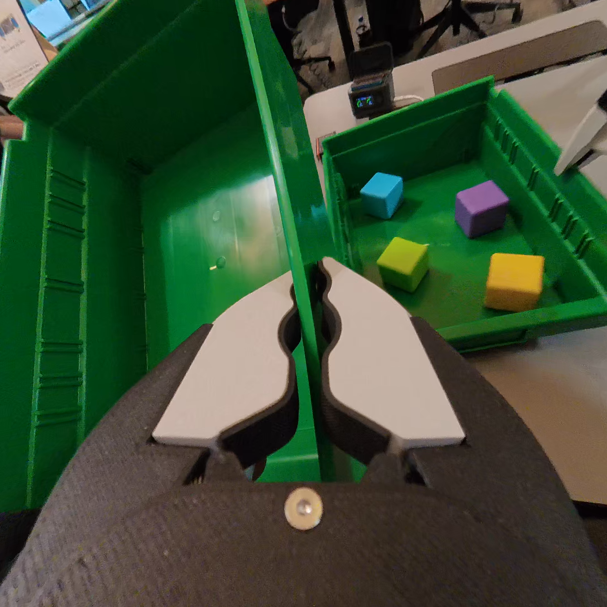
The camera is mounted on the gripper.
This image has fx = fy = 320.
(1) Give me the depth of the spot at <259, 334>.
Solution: about 9.1 centimetres
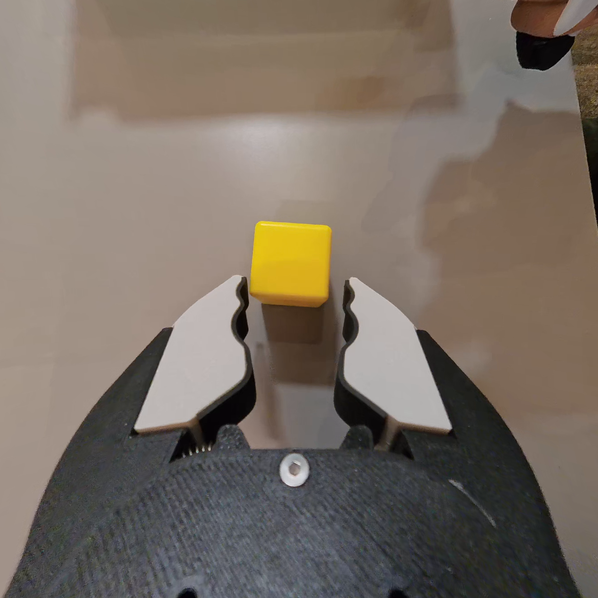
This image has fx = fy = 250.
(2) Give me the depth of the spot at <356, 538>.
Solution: about 4.2 centimetres
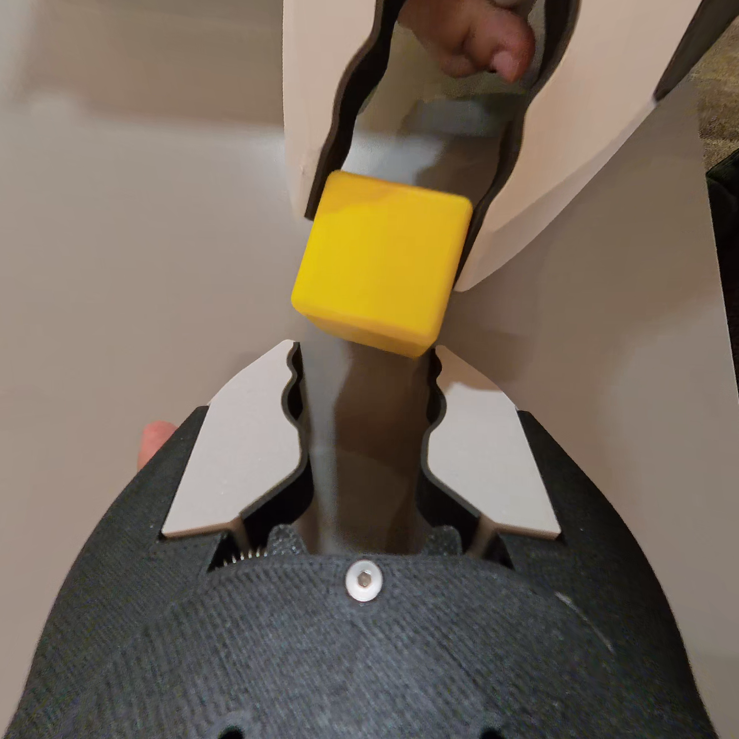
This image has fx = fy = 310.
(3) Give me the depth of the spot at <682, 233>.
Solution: about 16.4 centimetres
